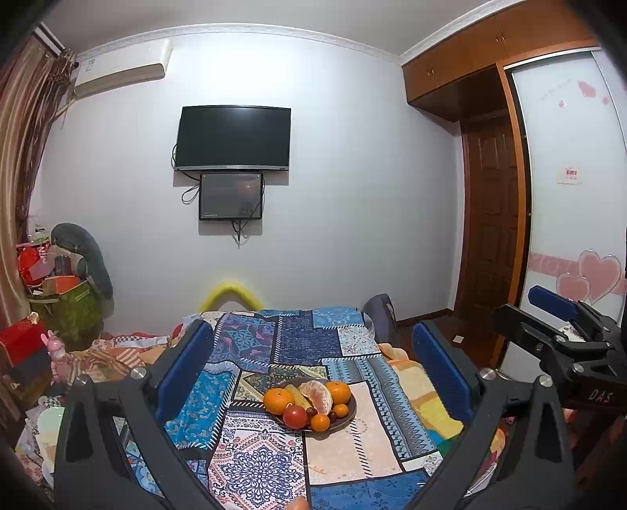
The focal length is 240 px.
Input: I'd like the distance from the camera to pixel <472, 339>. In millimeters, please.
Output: 1685 mm
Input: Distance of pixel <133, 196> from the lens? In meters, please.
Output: 1.218 m
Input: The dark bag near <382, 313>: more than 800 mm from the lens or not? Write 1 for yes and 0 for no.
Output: 1
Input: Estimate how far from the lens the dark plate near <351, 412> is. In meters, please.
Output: 0.434 m
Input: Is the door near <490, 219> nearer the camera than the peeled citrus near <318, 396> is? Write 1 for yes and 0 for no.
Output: 0
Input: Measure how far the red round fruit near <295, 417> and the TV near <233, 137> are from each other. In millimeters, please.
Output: 1470 mm
